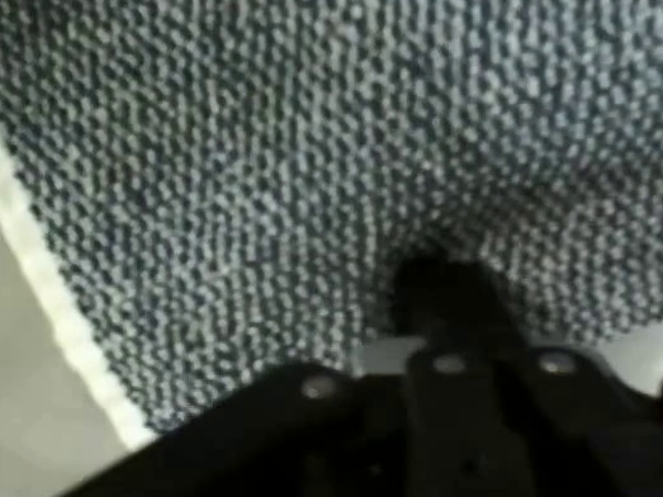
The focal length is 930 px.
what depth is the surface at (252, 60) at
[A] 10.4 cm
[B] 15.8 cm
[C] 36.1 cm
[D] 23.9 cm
B
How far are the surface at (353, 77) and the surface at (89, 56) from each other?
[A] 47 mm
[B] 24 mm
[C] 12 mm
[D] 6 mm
A
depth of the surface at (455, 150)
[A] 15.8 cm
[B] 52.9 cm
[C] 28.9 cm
A
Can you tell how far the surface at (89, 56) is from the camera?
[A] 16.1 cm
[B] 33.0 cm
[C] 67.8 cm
A
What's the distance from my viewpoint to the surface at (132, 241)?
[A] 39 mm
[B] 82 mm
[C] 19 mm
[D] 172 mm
D
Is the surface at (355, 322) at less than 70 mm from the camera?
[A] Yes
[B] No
B
